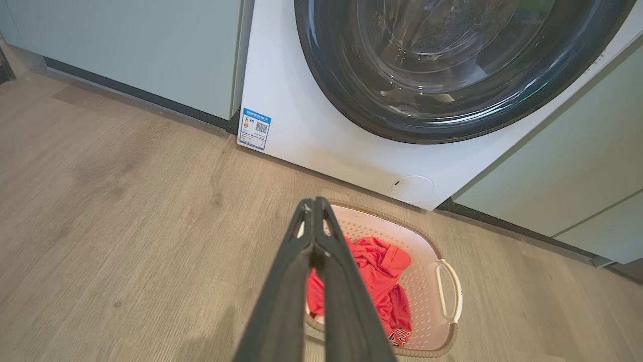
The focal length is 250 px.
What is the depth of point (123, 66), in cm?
54.5
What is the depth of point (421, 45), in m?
0.442
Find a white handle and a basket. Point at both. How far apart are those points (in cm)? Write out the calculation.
White handle: at (454, 317), depth: about 39.6 cm
Basket: at (432, 341), depth: about 39.9 cm
Difference across the image: about 5.4 cm
Depth difference = 39.9 - 39.6 = 0.3 cm
Straight-line distance = sqrt(difference across the image^2 + depth difference^2) = sqrt(5.4^2 + 0.3^2) = 5.4 cm
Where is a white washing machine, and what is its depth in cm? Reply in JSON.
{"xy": [398, 87], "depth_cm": 47.4}
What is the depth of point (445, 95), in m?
0.464
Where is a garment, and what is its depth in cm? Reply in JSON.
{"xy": [383, 260], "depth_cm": 50.1}
